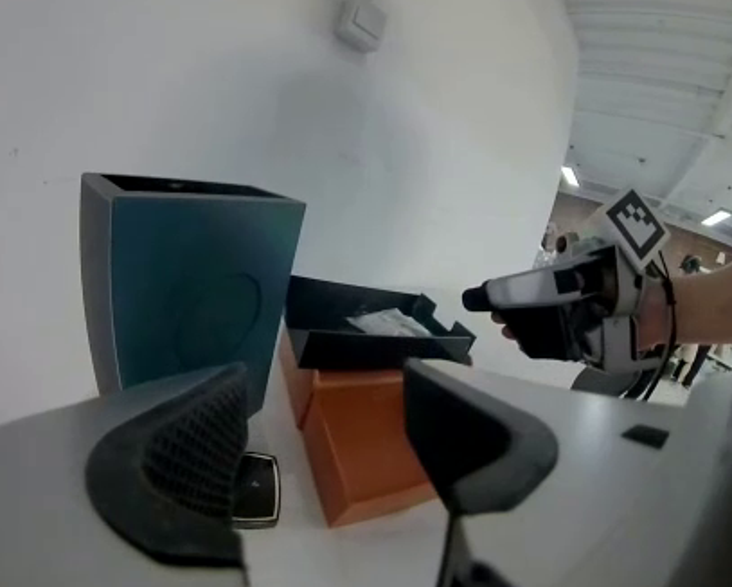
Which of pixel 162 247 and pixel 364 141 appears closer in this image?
pixel 162 247

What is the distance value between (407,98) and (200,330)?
24.98 inches

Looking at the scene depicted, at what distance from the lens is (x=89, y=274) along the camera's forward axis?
106mm

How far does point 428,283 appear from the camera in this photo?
0.94 metres

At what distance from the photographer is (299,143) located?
420mm

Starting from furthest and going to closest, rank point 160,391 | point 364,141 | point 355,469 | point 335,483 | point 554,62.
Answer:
1. point 554,62
2. point 364,141
3. point 355,469
4. point 335,483
5. point 160,391

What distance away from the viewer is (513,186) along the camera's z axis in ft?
3.62

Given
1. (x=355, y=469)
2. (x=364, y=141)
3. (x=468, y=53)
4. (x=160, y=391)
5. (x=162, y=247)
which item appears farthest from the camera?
(x=468, y=53)

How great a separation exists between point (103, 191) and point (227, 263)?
0.08 meters

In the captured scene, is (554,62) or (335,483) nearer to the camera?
(335,483)

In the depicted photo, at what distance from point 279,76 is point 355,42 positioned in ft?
0.56

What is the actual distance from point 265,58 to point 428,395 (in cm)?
48.5

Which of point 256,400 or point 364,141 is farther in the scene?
point 364,141

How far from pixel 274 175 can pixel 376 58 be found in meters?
0.33

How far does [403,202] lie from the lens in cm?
67.4

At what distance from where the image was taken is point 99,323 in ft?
0.36

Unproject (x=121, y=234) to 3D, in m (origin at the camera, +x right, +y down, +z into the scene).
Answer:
(-0.100, -0.019, 0.084)

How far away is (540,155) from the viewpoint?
1.21m

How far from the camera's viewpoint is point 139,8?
153 mm

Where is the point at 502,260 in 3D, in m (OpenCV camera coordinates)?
(0.708, -0.149, 1.361)

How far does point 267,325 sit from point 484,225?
1.04 m

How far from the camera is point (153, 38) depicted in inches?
7.58

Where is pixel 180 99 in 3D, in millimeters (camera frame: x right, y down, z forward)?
(-260, -266, 264)
